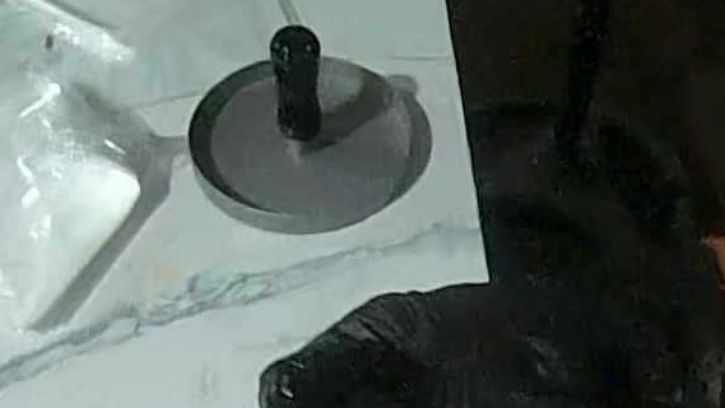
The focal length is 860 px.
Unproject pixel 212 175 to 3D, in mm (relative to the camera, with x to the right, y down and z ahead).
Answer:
(-73, -14, 418)

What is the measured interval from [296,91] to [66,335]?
15.1 centimetres

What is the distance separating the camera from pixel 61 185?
1.271 feet

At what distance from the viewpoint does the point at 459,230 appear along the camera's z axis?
0.41 m

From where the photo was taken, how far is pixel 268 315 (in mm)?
377

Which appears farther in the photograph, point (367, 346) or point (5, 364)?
point (5, 364)

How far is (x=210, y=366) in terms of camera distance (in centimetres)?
36.1

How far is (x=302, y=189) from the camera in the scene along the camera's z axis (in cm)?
41.9

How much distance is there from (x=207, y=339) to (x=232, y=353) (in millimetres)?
13

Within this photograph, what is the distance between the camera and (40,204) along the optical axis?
0.39 m

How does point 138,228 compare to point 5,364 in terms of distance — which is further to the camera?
point 138,228

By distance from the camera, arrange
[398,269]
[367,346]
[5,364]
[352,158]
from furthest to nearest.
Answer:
1. [352,158]
2. [398,269]
3. [5,364]
4. [367,346]

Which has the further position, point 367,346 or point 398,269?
point 398,269

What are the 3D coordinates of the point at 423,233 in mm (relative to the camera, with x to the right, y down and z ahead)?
(29, 14, 406)

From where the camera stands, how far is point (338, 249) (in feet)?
1.31

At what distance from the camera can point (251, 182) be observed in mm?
417

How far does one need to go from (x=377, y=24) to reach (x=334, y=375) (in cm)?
28.5

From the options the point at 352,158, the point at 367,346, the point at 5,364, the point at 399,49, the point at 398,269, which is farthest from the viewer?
the point at 399,49

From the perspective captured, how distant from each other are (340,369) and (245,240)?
154mm

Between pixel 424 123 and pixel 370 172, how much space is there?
0.148 ft

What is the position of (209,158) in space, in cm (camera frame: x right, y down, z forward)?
(-7.5, -2.2, 42.3)

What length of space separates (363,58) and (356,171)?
0.08 metres

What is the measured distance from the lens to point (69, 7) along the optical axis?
48.9 cm
